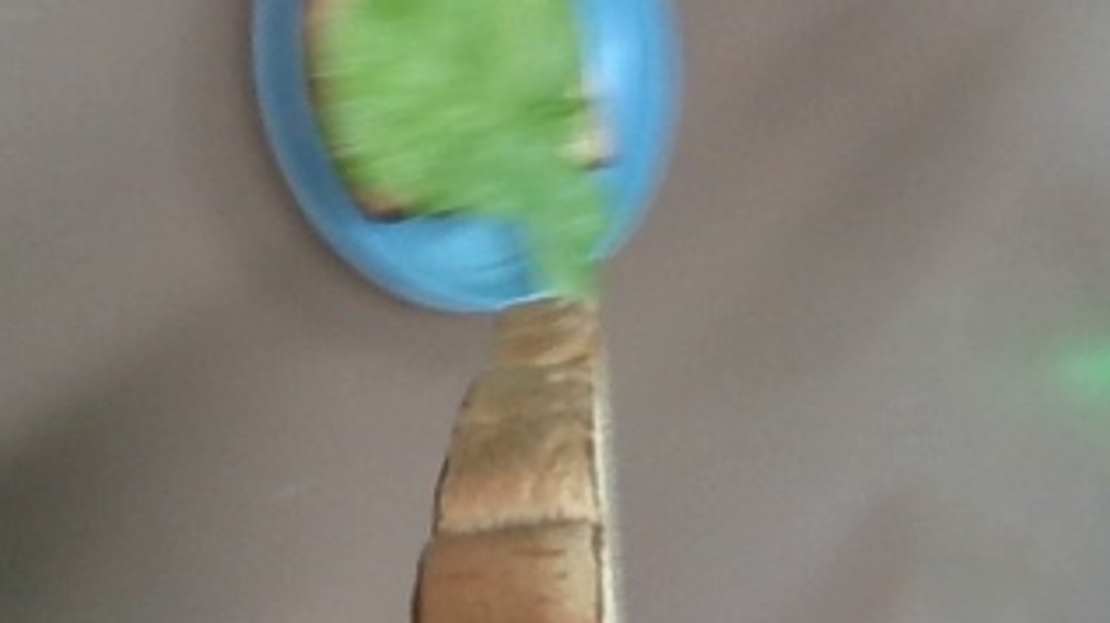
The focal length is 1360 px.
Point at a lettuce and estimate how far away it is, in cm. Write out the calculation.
Location: (453, 110)
Edge pixels: (331, 14), (586, 146)
Apparent size = sqrt((586 - 331)**2 + (146 - 14)**2) = 287 px
True size ~ 11.3 cm
Distance from the camera = focal length * true size / apparent size = 1360 * 11.3 / 287 = 53.5 cm
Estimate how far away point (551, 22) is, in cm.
52.5
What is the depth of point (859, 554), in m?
0.774
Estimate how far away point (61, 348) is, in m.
0.456
